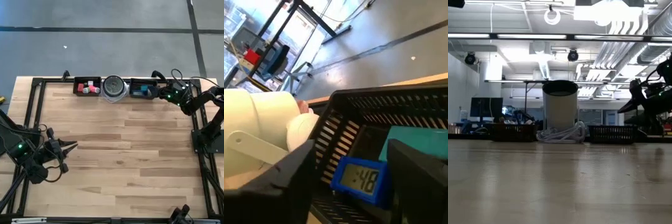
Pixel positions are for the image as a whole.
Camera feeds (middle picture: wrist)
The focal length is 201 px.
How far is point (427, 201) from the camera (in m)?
0.07
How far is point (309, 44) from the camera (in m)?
3.72
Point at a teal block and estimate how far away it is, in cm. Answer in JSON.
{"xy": [426, 144], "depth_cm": 14.7}
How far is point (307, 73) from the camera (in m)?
3.20
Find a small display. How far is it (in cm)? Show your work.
Location: (362, 180)
Edges: (359, 199), (372, 161)
Apparent size = sqrt((372 - 359)**2 + (199 - 161)**2) = 40 px
True size ~ 3.3 cm
Depth = focal length * true size / apparent size = 201 * 3.3 / 40 = 16.6 cm
